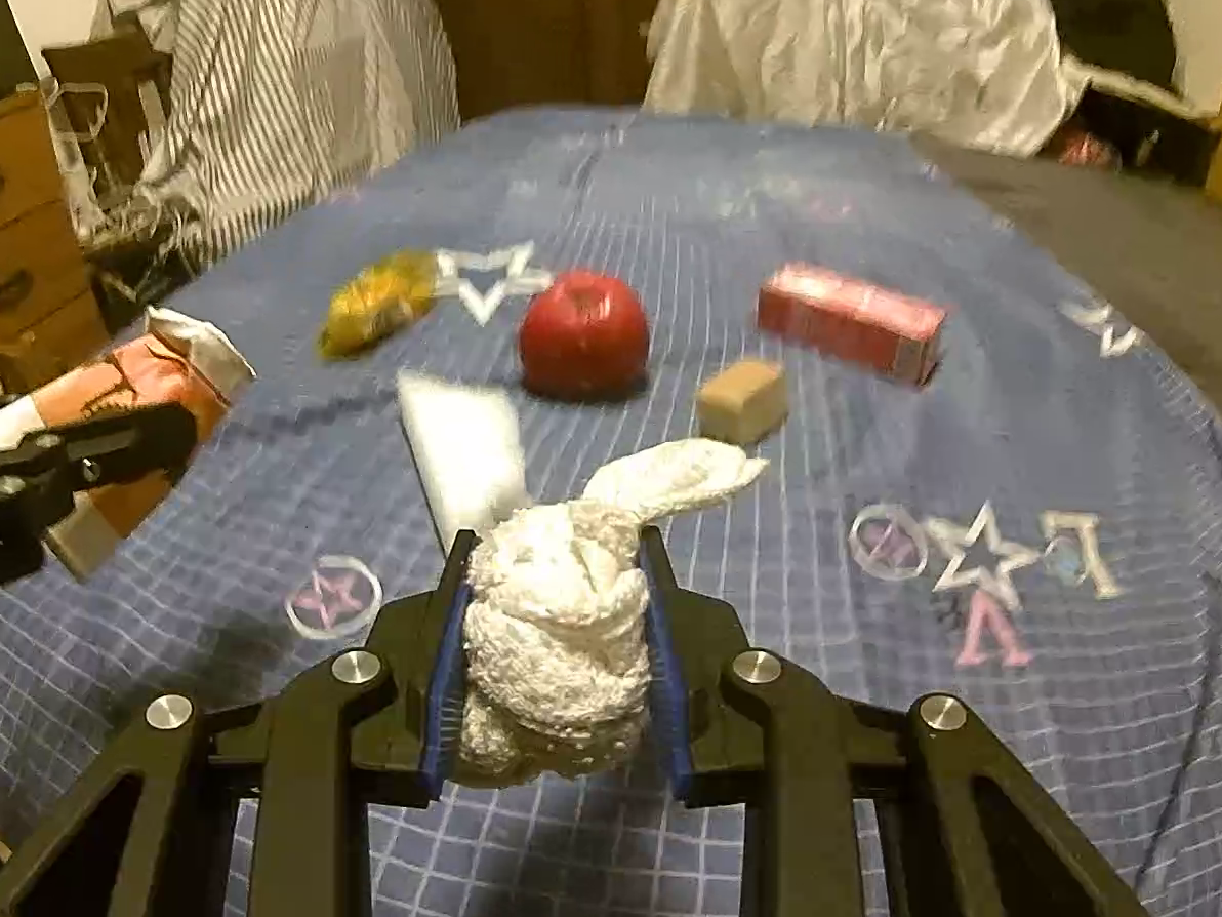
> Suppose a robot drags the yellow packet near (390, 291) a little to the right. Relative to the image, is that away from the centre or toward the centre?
Toward the centre.
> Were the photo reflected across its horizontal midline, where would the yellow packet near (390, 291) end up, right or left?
Left.
